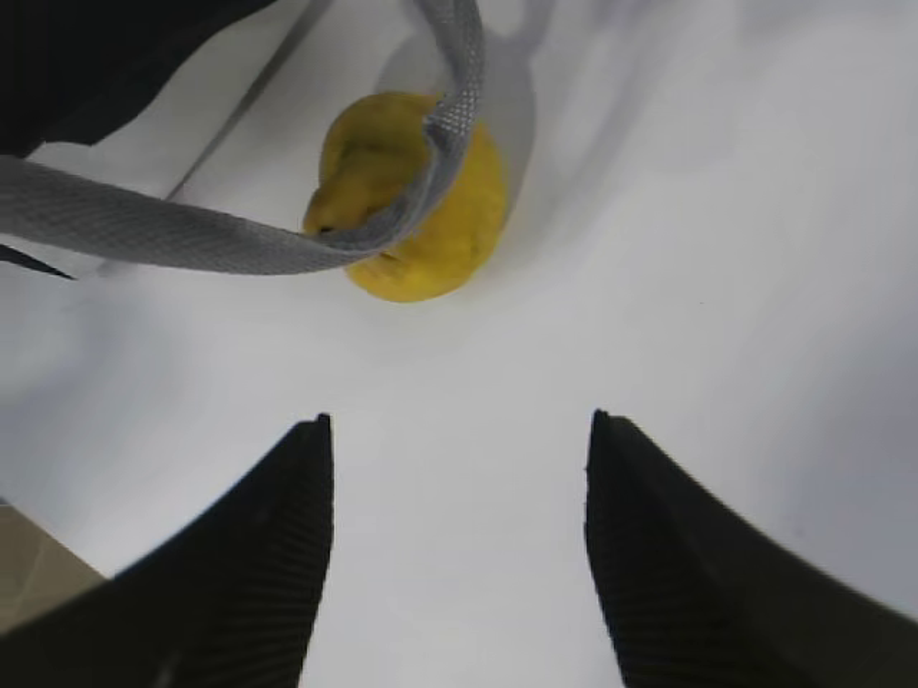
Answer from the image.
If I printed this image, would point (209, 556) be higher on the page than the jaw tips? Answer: No.
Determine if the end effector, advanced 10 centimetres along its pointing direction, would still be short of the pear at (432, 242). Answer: Yes.
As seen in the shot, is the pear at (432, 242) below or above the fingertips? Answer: Above.
